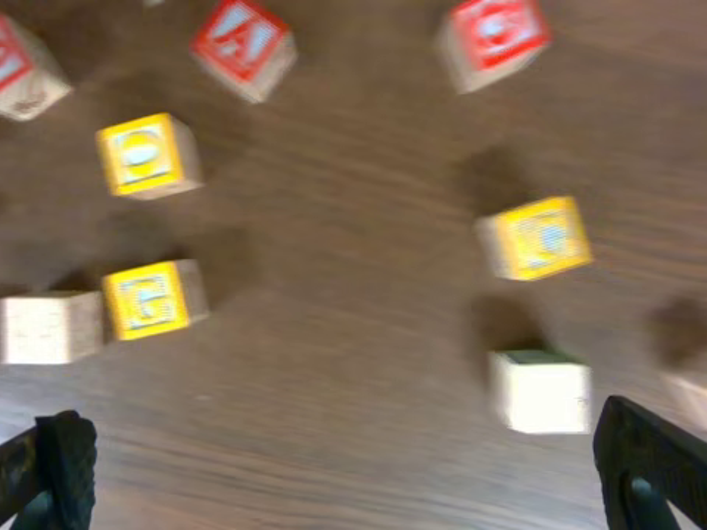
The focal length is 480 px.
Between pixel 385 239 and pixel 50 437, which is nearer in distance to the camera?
pixel 50 437

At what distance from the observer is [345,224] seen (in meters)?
0.241

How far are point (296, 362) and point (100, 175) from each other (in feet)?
0.458

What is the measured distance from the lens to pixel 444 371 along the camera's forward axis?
0.244 m

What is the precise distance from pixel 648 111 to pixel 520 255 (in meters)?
0.106

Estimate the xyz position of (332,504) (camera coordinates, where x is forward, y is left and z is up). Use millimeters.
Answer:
(246, 11, -124)

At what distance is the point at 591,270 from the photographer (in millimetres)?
245

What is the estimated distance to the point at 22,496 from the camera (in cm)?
6.7

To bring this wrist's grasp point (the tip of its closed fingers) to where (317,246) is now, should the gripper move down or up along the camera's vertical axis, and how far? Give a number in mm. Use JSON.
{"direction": "up", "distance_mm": 43}

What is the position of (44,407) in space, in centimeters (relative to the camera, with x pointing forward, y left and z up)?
(24.3, 16.3, -7.5)

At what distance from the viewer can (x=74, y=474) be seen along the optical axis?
78mm

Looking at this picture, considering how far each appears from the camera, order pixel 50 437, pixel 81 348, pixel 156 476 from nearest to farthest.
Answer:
pixel 50 437, pixel 81 348, pixel 156 476

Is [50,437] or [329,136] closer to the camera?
[50,437]

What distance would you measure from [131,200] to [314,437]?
0.505ft

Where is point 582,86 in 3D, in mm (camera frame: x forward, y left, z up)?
(241, -113, 89)

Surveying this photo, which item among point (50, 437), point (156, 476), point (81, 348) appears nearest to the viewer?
point (50, 437)

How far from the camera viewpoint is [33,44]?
8.76 inches

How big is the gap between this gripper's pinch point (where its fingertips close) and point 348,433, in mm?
159

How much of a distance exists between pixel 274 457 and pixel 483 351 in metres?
0.120

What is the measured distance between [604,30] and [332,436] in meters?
0.245

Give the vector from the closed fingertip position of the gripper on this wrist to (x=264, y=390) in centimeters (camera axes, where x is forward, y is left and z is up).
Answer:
(14.9, 4.1, -3.1)

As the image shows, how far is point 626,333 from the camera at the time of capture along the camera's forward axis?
24.6 cm

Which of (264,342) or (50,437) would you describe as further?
(264,342)

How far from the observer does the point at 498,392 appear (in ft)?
0.800

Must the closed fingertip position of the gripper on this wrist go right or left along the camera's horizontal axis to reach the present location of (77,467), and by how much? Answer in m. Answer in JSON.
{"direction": "left", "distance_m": 0.042}

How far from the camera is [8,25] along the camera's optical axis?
0.210m

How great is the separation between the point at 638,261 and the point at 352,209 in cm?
14.5
